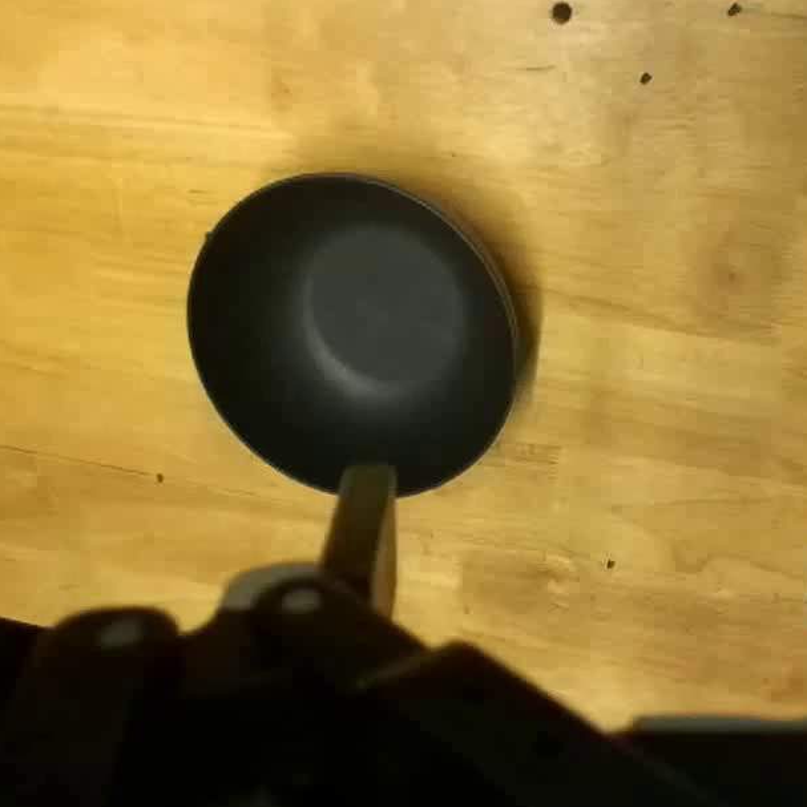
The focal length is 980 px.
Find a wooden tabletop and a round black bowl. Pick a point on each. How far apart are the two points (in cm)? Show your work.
Wooden tabletop: at (670, 309), depth: about 50.9 cm
Round black bowl: at (359, 329), depth: about 55.2 cm
Offset in the image plane: about 16.8 cm
Depth offset = 55.2 - 50.9 = 4.3 cm
Total distance = sqrt(offset in the image plane^2 + depth offset^2) = sqrt(16.8^2 + 4.3^2) = 17.3 cm
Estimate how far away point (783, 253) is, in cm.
48.4
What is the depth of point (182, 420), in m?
0.61
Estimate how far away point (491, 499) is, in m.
0.58
